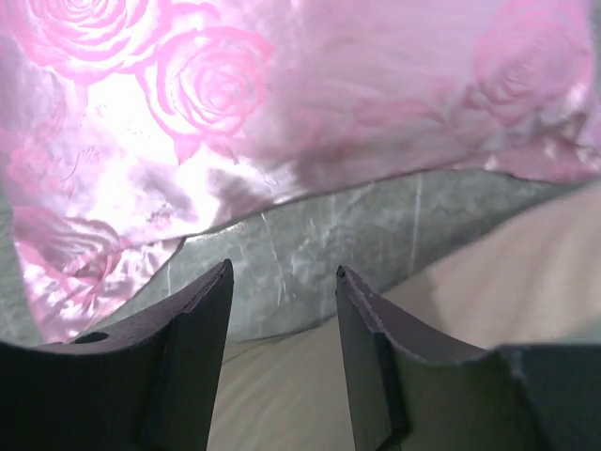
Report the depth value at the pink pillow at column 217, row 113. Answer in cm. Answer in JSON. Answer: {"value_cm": 30.0}
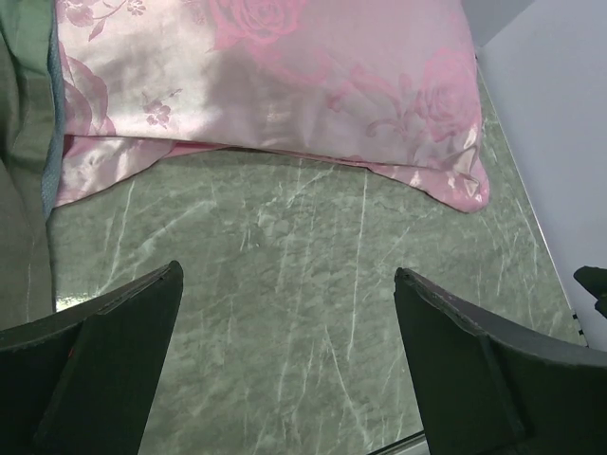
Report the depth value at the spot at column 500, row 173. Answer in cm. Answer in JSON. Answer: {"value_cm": 72.1}
